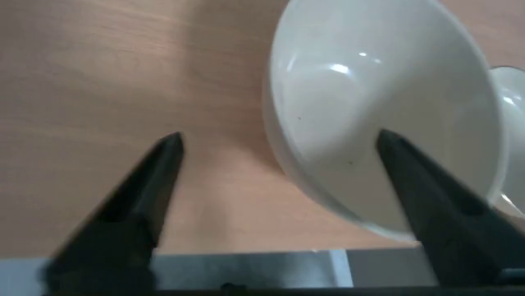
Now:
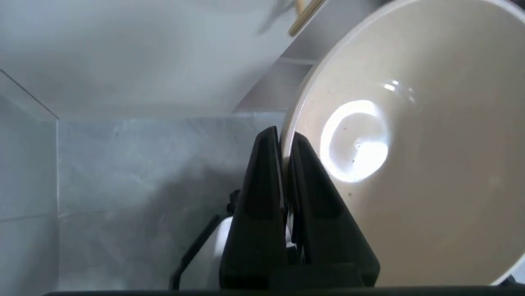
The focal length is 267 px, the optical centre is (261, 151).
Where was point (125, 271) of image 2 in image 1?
out of view
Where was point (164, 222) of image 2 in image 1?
out of view
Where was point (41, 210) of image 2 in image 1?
out of view
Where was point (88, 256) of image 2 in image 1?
out of view
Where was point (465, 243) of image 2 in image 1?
out of view
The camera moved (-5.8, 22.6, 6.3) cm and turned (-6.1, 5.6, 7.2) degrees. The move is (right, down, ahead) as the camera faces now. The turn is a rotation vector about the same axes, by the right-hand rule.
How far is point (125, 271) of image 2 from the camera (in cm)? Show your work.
Same point in image 1: out of view, so can't triangulate
Estimated depth ≈ 69.8 cm
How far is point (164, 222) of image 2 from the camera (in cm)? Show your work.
Same point in image 1: out of view, so can't triangulate
Estimated depth ≈ 74.9 cm
